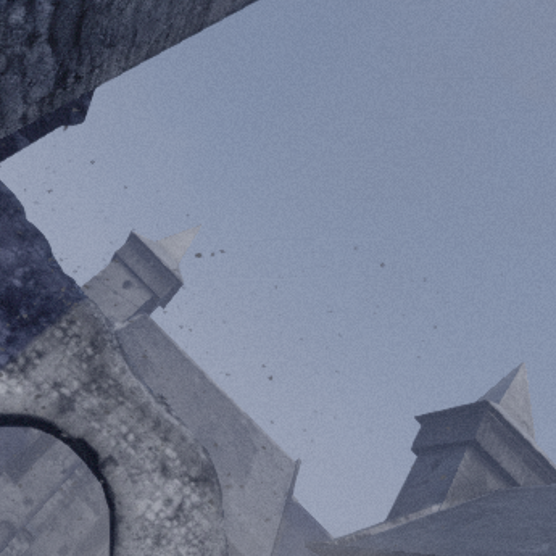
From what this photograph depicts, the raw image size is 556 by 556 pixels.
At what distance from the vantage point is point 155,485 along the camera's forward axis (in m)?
6.76

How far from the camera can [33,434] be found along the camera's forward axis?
2283 centimetres

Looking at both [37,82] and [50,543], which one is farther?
[50,543]

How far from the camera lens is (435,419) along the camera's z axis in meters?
24.2

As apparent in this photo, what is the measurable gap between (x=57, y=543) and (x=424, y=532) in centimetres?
1437

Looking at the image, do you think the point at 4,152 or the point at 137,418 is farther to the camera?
the point at 137,418

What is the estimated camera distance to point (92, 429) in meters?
6.75

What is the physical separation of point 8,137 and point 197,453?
4.57 m

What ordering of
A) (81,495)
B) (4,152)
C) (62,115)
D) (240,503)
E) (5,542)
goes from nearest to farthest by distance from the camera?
1. (4,152)
2. (62,115)
3. (5,542)
4. (81,495)
5. (240,503)

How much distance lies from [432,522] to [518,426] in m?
6.97

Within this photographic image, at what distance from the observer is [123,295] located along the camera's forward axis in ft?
95.8

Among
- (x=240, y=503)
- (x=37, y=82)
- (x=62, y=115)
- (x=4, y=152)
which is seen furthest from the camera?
(x=240, y=503)

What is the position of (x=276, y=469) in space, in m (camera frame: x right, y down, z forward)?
(-0.24, 10.07, 30.17)

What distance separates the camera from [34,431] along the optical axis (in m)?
22.9

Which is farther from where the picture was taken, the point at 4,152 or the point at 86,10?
the point at 4,152

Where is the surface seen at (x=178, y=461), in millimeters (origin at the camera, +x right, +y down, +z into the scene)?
(-1308, 2263, 6975)

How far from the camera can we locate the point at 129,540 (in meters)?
6.41

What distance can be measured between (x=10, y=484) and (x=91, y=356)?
1841 centimetres

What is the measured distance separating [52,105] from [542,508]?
17.6 meters

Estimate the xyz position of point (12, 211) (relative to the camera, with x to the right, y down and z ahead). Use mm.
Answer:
(-4044, -1032, 7521)

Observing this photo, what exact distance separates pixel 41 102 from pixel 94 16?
46 centimetres

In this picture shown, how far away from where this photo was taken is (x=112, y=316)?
93.5ft

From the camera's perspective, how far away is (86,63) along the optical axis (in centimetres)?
216
